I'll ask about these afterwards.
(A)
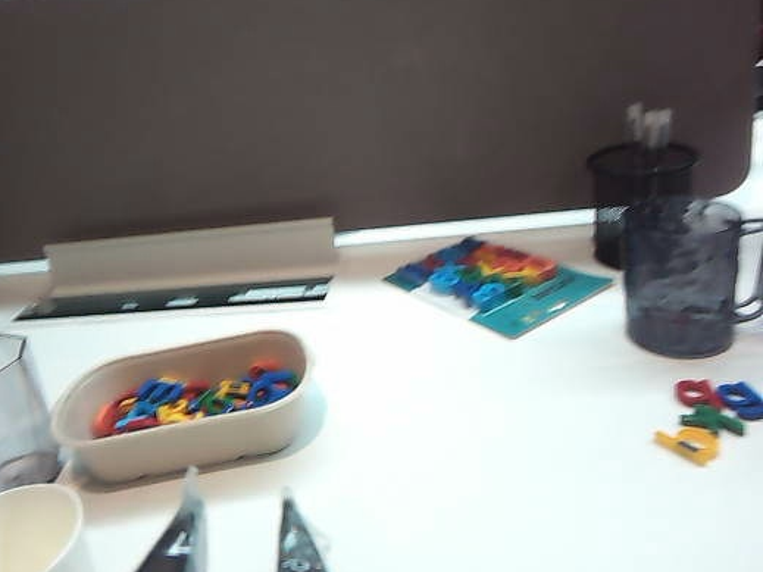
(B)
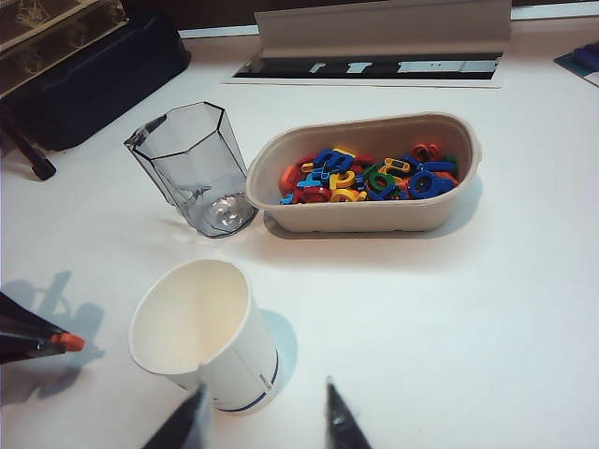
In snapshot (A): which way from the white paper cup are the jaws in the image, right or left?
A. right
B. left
A
